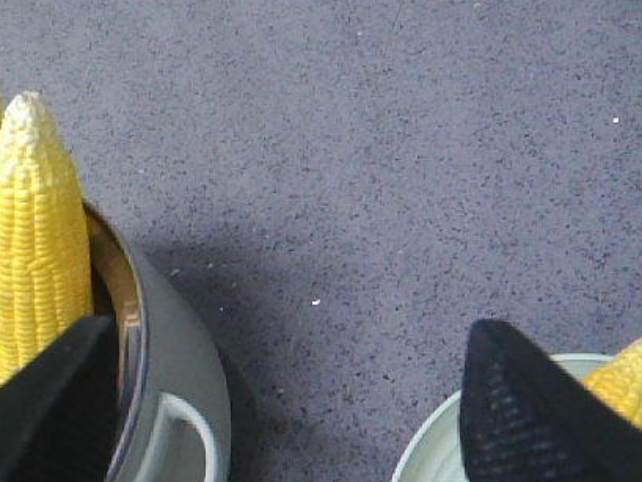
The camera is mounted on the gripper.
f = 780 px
Estimate the distance between the camera and the point at <396, 251>.
a: 761 mm
b: 494 mm
b
In this photo, does the point at <590, 93> lie less than 300 mm from the point the shot was taken from?
a: Yes
b: No
b
Which lies at the greater depth: the point at <170, 189> or the point at <452, 344>?
a: the point at <452, 344>
b: the point at <170, 189>
b
Which is nearer to the camera, would you say: the point at <454, 241> or the point at <209, 459>?
a: the point at <209, 459>
b: the point at <454, 241>
a
Work out how far the point at <424, 206> is from the camera's viewpoint.
a: 1107 mm
b: 508 mm
b
